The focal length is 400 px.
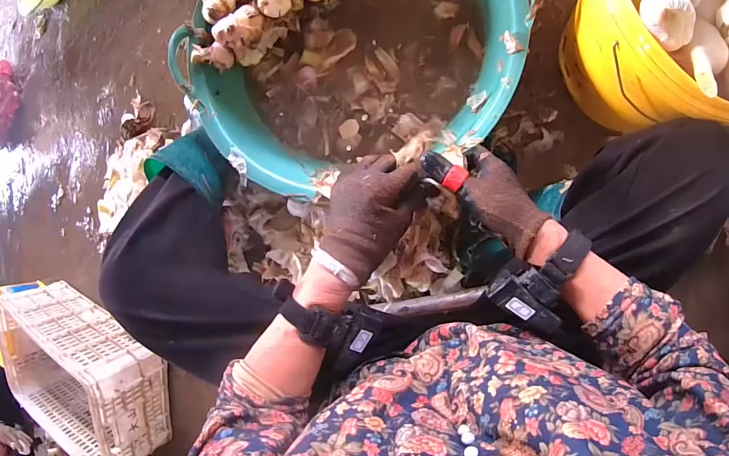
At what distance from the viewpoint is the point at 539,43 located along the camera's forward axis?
0.60 meters

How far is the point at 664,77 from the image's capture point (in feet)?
0.96

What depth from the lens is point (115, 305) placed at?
1.310 ft

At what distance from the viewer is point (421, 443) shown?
0.673 ft

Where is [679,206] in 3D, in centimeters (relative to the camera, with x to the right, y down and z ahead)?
(31.2, -1.3, 30.7)

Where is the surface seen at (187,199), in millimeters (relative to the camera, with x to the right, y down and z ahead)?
(-248, -34, 516)

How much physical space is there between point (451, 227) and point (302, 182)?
26.4 cm

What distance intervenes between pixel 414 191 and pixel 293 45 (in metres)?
0.42

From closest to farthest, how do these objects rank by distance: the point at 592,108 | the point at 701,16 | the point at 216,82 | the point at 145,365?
the point at 701,16 → the point at 592,108 → the point at 216,82 → the point at 145,365

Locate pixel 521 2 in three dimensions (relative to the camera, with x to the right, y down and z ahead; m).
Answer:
(0.216, -0.315, 0.462)

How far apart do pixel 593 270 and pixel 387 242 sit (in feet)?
0.62

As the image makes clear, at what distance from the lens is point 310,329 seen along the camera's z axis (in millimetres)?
357

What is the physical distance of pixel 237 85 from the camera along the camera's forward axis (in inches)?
25.78

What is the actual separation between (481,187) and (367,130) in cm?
32.9

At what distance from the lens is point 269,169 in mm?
586

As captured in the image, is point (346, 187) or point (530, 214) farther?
point (346, 187)

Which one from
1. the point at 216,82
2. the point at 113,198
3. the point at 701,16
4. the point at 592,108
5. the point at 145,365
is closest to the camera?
the point at 701,16

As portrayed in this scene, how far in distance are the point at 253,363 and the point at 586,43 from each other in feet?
1.82

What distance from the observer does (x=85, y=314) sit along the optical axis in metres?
0.95

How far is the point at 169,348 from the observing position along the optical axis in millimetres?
406

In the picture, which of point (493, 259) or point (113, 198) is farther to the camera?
point (113, 198)

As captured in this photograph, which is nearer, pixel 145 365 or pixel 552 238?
pixel 552 238

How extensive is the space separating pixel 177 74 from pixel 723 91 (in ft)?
2.51
